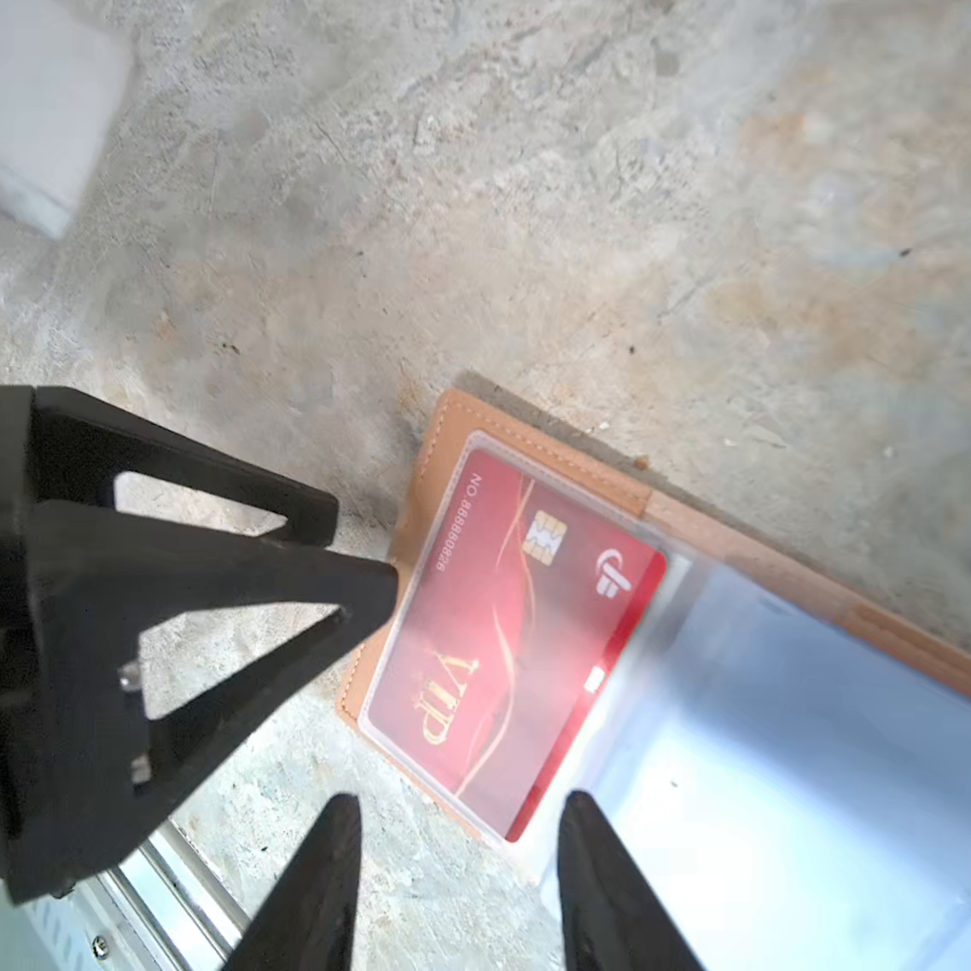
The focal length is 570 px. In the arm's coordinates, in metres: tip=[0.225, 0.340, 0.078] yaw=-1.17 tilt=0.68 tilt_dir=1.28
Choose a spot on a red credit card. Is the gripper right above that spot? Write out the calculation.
Red credit card: at (538, 584)
Going straight down, the gripper lands at: (565, 702)
Offset right in the image ≈ -0.007 m
Offset up in the image ≈ 0.027 m
Image right, in the arm's axes = (cos(yaw), sin(yaw)) = (cos(-1.17), sin(-1.17)) = (0.390, -0.921)
Image up, in the arm's axes = (-sin(yaw), cos(yaw)) = (0.921, 0.390)
Move = offset right × image right + offset up × image up = -0.007 × (0.390, -0.921) + 0.027 × (0.921, 0.390) = (0.022, 0.017) m
Target = tip + move = (0.225, 0.340) + (0.022, 0.017) = (0.247, 0.357) m
Distance to move = √(0.022² + 0.017²) = 0.028 m
Lined up (within 0.02 m)? 0.028 ≥ 0.02, so no
